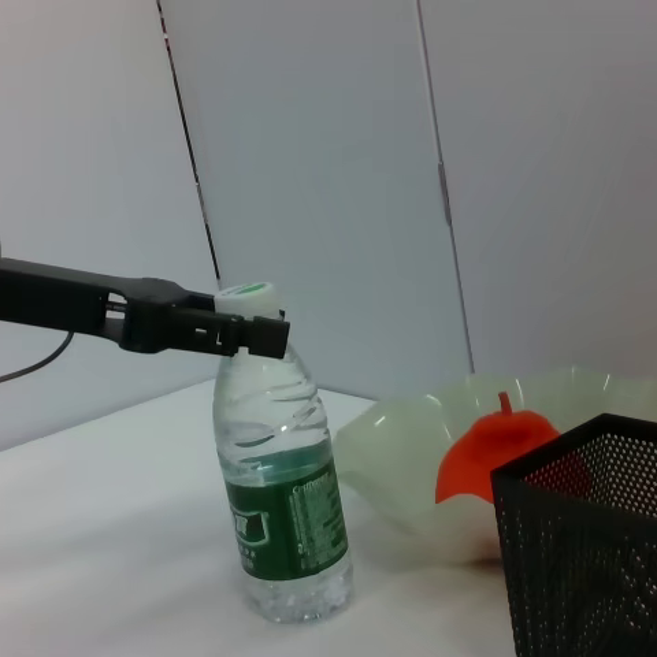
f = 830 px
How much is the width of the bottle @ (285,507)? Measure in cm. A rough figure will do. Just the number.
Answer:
6
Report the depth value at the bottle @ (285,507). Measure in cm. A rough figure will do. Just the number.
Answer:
42
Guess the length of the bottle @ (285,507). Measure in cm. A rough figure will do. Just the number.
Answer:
14
